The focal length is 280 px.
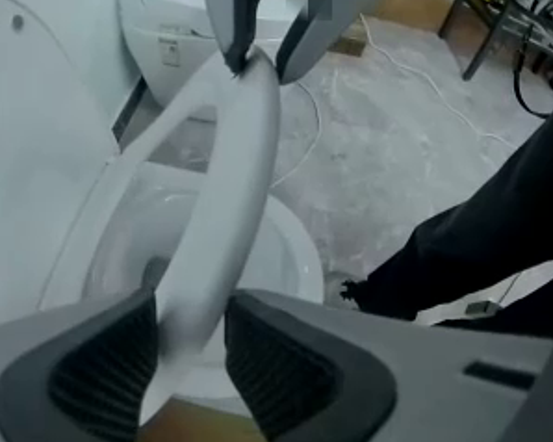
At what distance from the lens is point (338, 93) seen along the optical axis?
45.31 inches

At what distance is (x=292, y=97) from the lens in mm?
1096

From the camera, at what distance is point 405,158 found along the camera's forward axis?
1085 millimetres

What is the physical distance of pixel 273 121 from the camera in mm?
141

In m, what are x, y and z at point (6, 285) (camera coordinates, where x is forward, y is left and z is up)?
(0.254, 0.329, -0.103)

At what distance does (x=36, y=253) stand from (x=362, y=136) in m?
1.099

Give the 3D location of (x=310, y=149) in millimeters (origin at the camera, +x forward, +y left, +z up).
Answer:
(1019, -131, 254)

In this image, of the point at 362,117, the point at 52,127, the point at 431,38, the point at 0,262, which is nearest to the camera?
the point at 0,262

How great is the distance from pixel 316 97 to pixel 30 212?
110.5 centimetres

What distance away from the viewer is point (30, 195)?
26.8cm

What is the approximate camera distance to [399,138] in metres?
1.119

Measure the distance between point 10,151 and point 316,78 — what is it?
1201mm

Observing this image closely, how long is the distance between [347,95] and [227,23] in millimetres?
1171

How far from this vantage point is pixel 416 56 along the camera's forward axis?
137.2 cm

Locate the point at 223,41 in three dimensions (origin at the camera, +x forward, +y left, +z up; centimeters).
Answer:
(12.9, 2.4, 9.6)

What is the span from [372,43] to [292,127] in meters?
0.810

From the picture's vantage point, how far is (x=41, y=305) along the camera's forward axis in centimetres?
32.2

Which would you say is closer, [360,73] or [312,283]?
[312,283]

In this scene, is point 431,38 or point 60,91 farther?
point 431,38

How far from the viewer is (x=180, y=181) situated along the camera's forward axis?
493 mm

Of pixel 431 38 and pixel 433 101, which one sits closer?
pixel 433 101

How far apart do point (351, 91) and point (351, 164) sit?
0.383 m

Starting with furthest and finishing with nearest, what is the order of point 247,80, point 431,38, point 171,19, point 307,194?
point 431,38 > point 307,194 > point 171,19 > point 247,80
